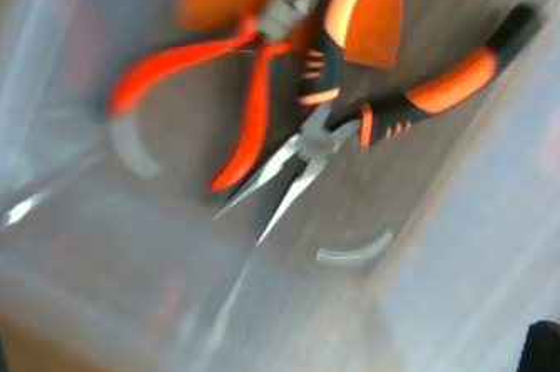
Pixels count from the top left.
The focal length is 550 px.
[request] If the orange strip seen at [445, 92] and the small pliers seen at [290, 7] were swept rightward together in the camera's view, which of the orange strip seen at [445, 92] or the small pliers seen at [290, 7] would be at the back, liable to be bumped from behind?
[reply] the small pliers
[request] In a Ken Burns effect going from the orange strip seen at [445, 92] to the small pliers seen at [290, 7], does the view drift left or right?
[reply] left
